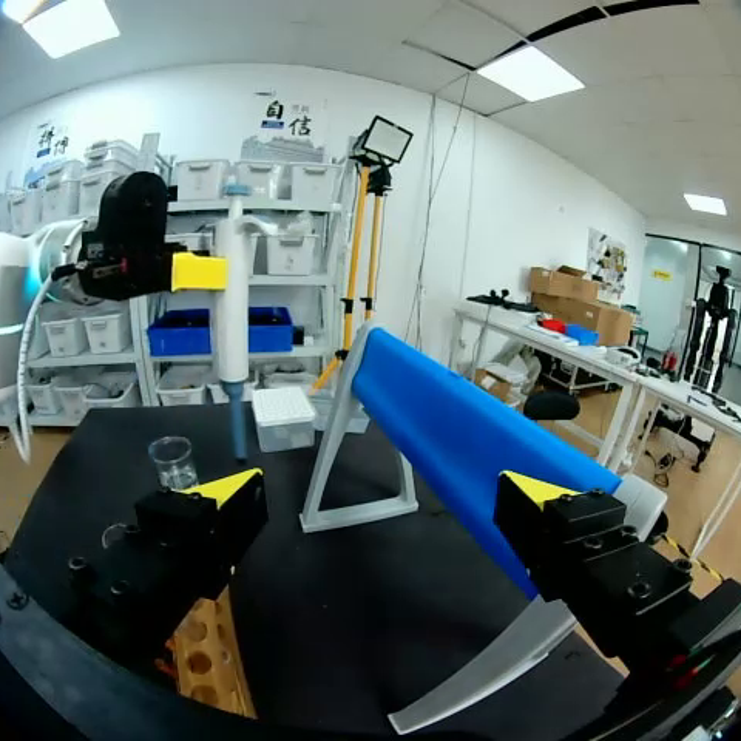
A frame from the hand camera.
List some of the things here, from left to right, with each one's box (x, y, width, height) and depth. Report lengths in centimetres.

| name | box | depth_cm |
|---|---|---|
| white storage bin | [83, 372, 57, 37] | 153.8 |
| blue storage bin | [147, 309, 64, 48] | 149.3 |
| white storage bin | [156, 366, 55, 40] | 180.0 |
| white storage bin | [174, 159, 54, 42] | 131.2 |
| white storage bin | [236, 161, 48, 38] | 149.5 |
| blue storage bin | [249, 307, 44, 45] | 169.0 |
| white storage bin | [253, 387, 63, 65] | 53.8 |
| white storage bin | [266, 235, 52, 40] | 160.4 |
| white storage bin | [292, 164, 49, 43] | 158.8 |
| white storage bin | [310, 392, 59, 42] | 69.1 |
| white table | [449, 301, 193, 170] | 197.2 |
| cardboard box | [474, 369, 39, 32] | 210.1 |
| cardboard box | [530, 266, 69, 35] | 280.8 |
| cardboard box | [533, 293, 100, 53] | 257.5 |
| blue storage bin | [565, 324, 34, 22] | 173.4 |

